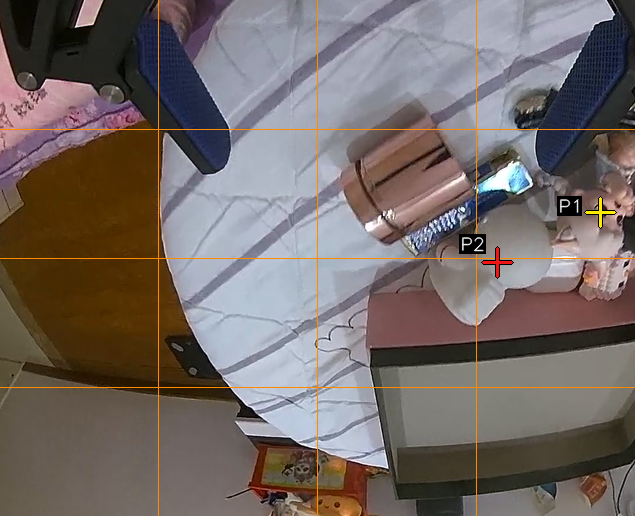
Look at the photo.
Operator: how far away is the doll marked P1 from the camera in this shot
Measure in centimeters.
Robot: About 14.4 cm.
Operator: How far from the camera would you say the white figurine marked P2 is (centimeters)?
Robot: About 16.7 cm.
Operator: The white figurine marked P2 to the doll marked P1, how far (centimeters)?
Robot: About 6.3 cm.
